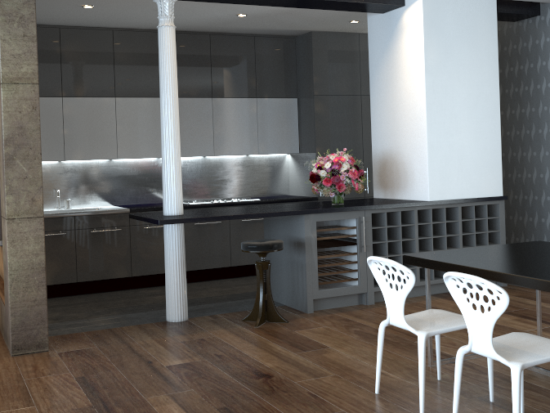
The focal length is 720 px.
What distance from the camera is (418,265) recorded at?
4684mm

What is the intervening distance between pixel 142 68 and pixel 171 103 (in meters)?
2.38

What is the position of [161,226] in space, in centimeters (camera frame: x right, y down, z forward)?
(-128, 23, 822)

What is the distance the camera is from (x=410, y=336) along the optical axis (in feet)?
18.5

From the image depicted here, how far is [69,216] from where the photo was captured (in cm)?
784

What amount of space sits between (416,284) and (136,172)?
12.3 ft

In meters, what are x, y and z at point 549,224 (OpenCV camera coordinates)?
(3.05, 0.20, 8.07)

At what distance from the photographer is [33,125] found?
5.46 metres

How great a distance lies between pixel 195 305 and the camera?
23.5 feet

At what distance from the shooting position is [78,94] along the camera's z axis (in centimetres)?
820

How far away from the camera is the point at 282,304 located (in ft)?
23.1

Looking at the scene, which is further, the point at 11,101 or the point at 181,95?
the point at 181,95

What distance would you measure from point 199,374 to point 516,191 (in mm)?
5114

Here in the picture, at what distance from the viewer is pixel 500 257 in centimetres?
457

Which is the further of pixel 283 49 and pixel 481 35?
pixel 283 49

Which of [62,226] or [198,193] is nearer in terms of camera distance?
[62,226]

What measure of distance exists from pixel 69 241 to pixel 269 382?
3952 millimetres

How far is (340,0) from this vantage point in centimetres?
687

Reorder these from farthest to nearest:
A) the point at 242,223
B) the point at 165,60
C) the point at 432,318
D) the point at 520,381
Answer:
the point at 242,223
the point at 165,60
the point at 432,318
the point at 520,381

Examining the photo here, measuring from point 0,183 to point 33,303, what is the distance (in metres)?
0.99

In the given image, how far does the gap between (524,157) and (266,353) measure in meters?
4.54

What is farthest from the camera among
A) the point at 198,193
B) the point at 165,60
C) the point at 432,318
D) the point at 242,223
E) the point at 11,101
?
the point at 198,193

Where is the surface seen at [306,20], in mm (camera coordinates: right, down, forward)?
(362, -2160, 8334)
